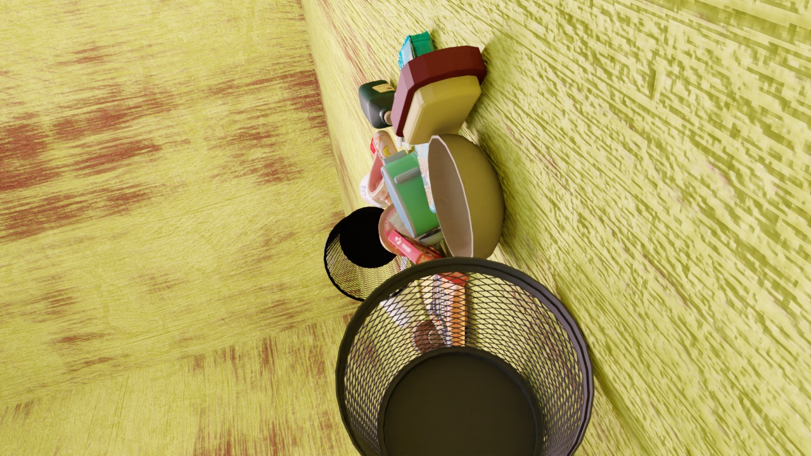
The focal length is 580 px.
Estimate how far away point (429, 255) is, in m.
0.879
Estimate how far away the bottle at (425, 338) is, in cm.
111.9
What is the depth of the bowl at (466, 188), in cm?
64.8
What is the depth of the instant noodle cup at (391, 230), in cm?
101.7
